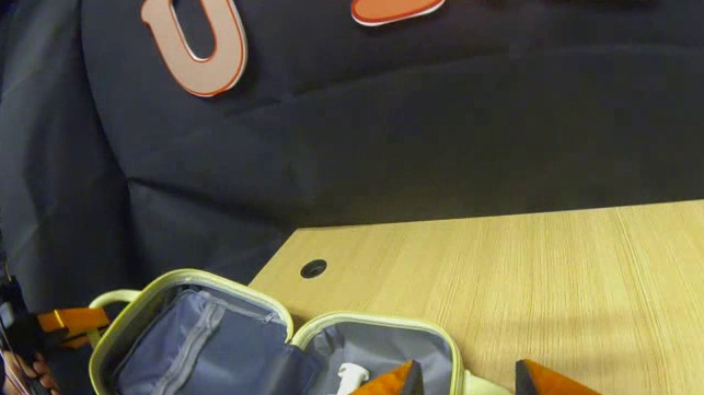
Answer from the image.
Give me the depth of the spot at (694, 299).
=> 23.6 cm
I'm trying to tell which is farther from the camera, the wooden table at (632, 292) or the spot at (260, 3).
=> the spot at (260, 3)
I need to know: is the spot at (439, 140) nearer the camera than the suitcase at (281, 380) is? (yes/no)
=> no
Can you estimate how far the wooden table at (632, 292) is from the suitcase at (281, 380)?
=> 41.5 cm
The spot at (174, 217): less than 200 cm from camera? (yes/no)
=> yes
